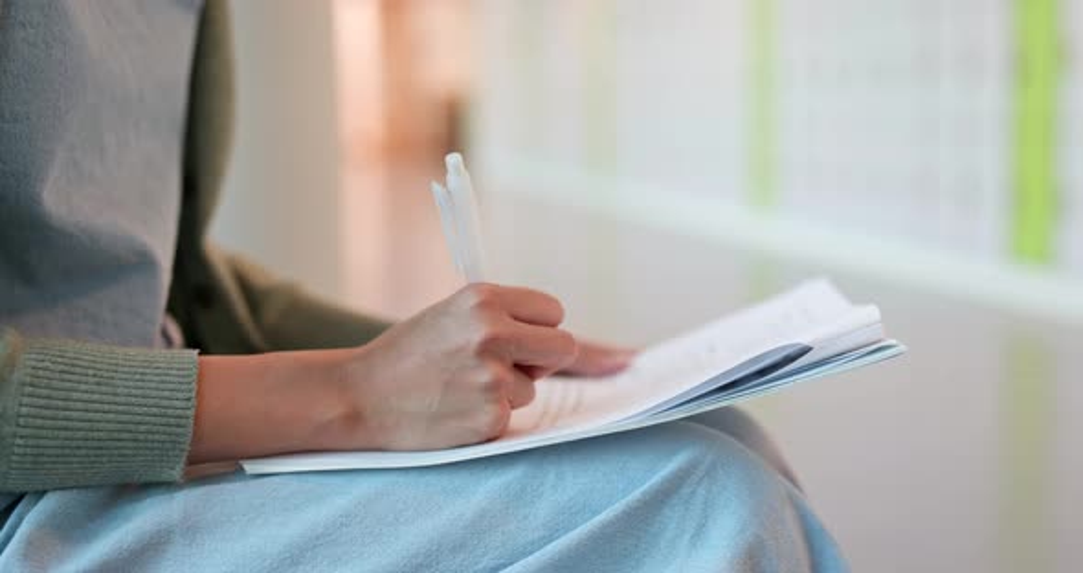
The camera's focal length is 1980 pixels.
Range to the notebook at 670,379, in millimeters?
1034
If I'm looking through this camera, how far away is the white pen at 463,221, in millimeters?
941
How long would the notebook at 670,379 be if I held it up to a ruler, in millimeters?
318
